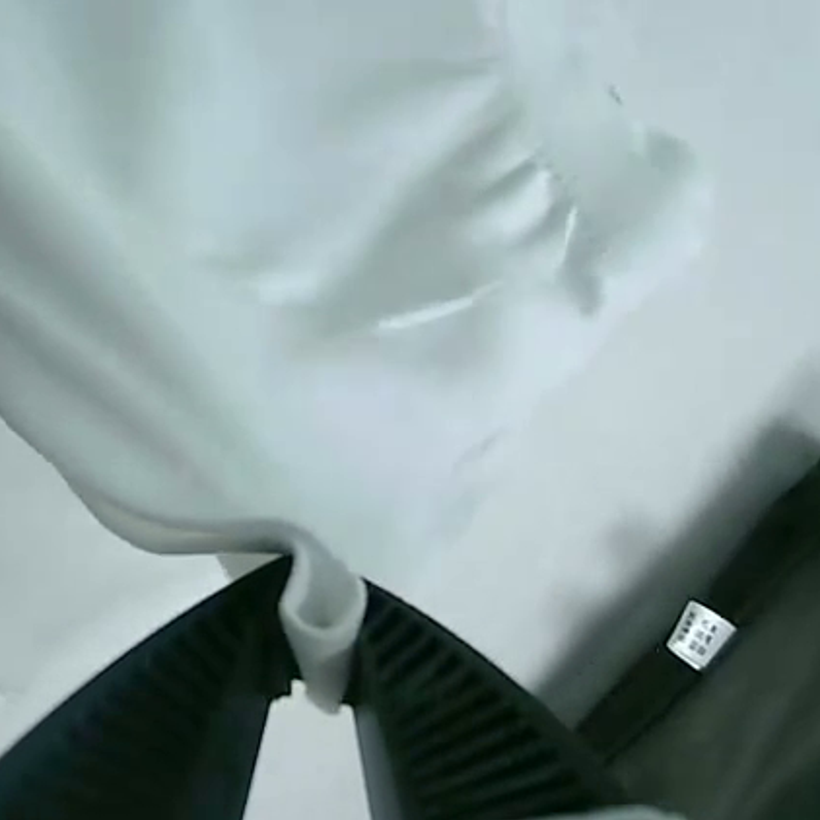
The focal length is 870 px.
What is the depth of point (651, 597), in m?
0.255
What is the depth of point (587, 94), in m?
0.234
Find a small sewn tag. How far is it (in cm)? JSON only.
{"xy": [702, 630], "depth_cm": 22.5}
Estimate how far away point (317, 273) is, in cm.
21.0
